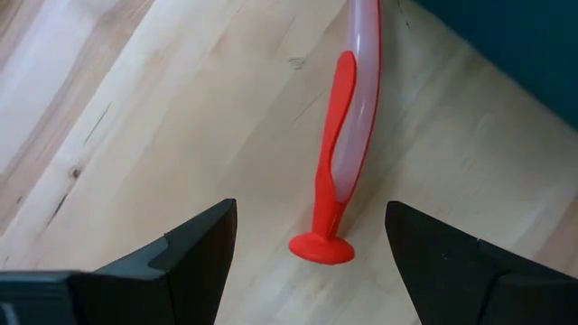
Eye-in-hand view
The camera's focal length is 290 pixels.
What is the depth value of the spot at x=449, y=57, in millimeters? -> Maybe 140 mm.
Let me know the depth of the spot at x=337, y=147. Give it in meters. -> The depth is 0.130 m.
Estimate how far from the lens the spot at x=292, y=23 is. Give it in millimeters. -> The camera is 150 mm from the spot at x=292, y=23.
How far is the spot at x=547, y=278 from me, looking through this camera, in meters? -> Approximately 0.056 m.
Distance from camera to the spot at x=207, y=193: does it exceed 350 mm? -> No
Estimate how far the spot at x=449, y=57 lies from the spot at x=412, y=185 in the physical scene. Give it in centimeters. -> Just about 6.4 cm.
